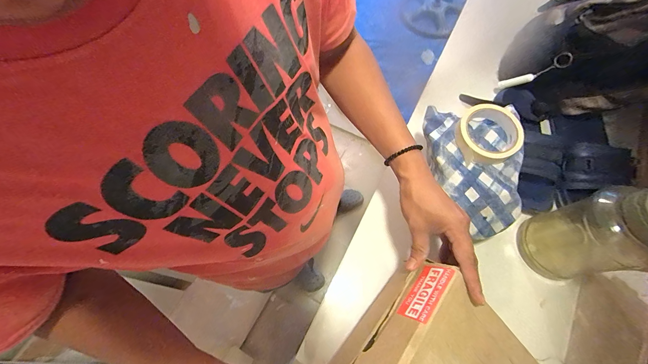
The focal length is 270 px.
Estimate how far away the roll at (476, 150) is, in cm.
45.2
